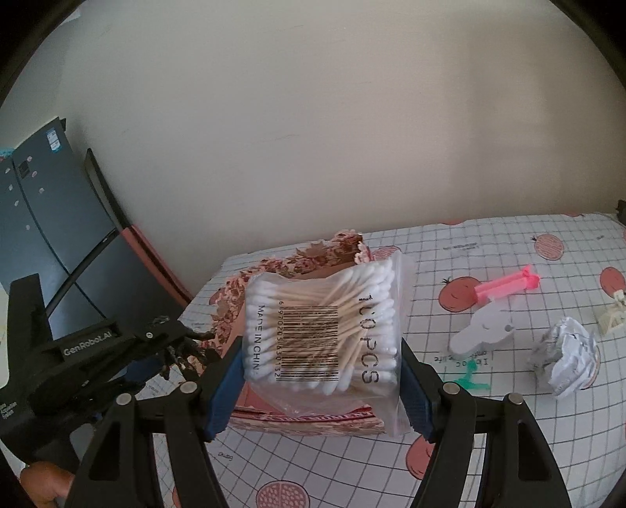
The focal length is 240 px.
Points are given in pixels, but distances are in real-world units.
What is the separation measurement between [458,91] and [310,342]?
45.3 cm

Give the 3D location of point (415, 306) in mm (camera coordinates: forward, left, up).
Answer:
(307, -135, -45)

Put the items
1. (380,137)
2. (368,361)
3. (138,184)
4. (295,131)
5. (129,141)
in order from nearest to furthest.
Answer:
(368,361) → (380,137) → (295,131) → (129,141) → (138,184)

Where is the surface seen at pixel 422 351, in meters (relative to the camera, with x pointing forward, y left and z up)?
(0.253, -0.125, -0.092)

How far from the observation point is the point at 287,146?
0.478 m

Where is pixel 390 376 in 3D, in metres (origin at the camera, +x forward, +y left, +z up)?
(0.085, -0.029, -0.040)

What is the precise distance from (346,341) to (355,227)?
49.2 centimetres

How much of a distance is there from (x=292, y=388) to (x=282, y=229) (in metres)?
0.600

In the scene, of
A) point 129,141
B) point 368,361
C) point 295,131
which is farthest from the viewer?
point 129,141

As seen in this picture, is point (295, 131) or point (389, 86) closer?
point (389, 86)

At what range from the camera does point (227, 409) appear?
0.247 ft

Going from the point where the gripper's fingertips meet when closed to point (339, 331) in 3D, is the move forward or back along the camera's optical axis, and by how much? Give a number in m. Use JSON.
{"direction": "back", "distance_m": 0.036}

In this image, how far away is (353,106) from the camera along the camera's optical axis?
36.9 cm

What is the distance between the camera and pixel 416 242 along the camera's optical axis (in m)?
0.406

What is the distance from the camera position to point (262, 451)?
0.230 meters

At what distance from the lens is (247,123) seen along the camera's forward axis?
467mm

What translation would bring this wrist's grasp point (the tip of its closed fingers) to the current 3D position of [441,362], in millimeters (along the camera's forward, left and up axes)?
(101, -138, -64)

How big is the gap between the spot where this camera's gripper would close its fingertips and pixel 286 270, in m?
0.230

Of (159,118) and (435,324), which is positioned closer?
(435,324)

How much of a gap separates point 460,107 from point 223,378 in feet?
1.576

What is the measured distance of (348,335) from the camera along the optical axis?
0.302 ft

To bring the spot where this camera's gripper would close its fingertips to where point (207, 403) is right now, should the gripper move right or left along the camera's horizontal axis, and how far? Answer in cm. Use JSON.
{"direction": "left", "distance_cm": 3.7}

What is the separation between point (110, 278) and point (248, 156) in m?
1.011

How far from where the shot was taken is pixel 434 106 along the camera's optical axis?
1.014ft

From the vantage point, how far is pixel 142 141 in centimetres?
61.4

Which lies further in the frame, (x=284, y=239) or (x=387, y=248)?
(x=284, y=239)

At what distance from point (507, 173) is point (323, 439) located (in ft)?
1.721
